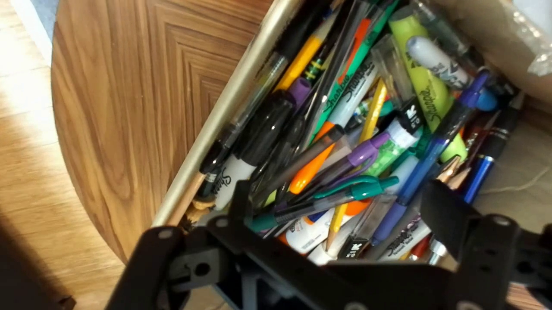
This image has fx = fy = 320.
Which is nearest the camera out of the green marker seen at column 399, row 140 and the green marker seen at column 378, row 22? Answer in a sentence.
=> The green marker seen at column 378, row 22 is closer.
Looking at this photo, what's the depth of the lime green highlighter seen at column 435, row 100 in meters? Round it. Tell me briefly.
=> Estimated at 0.19 m.
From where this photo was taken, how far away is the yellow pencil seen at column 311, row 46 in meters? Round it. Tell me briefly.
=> 0.17 m or so.
